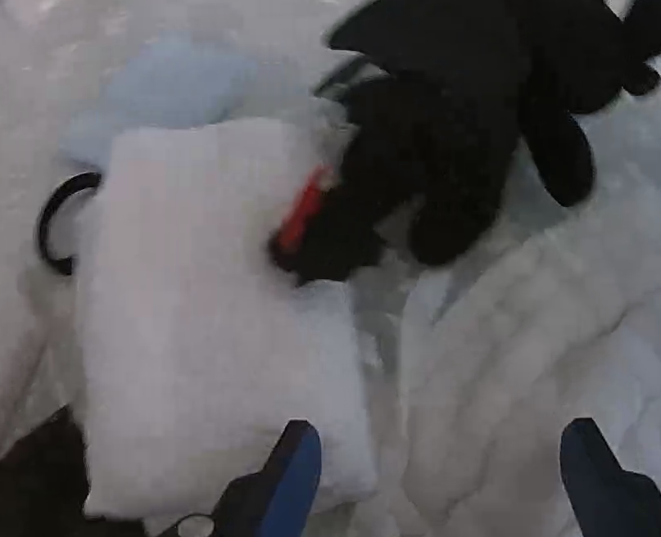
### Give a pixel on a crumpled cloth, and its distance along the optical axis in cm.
(568, 332), 13.3 cm

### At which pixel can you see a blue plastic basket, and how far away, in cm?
Not in view.

